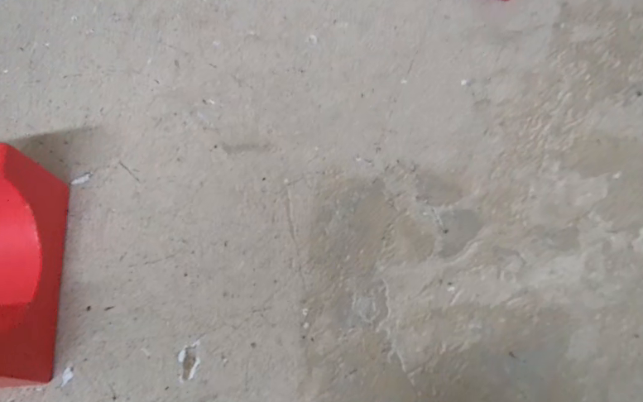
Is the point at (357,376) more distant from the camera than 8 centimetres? yes
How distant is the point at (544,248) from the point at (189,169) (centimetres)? approximately 11.0 centimetres
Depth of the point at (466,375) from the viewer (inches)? approximately 5.6 inches
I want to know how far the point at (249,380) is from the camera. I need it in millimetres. approximately 154 millimetres
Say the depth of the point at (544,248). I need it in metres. approximately 0.150 metres
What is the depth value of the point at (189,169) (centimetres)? approximately 18.3 centimetres
